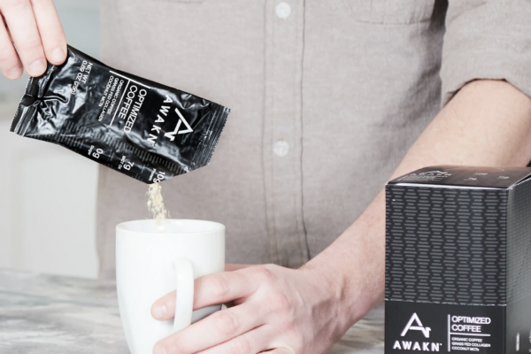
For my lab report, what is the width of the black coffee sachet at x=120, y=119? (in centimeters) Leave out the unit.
7.9
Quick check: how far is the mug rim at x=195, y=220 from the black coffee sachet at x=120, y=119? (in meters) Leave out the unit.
0.109
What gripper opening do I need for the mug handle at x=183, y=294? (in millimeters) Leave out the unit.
12
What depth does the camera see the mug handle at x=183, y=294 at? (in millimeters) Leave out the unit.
704
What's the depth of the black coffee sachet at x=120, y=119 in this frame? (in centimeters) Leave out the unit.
84.2
